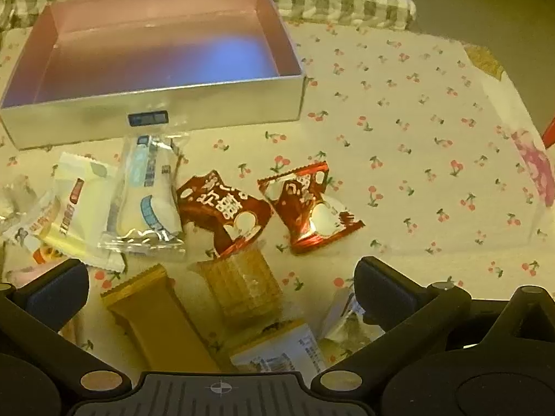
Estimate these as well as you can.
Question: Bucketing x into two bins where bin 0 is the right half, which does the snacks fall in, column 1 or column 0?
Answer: Column 1.

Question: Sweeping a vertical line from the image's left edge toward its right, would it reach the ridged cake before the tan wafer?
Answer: No.

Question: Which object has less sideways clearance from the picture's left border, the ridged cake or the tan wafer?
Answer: The tan wafer.

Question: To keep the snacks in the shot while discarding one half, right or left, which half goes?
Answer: Right.

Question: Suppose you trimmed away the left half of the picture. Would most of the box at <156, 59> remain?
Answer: No.

